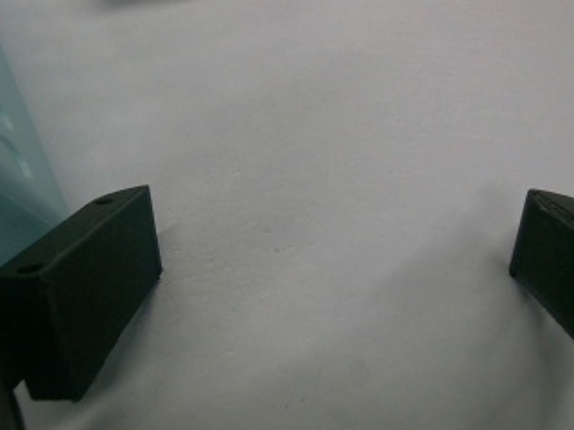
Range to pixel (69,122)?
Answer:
Around 12.0 centimeters
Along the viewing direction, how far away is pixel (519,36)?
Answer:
Around 13.4 centimeters
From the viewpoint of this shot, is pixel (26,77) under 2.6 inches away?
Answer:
No
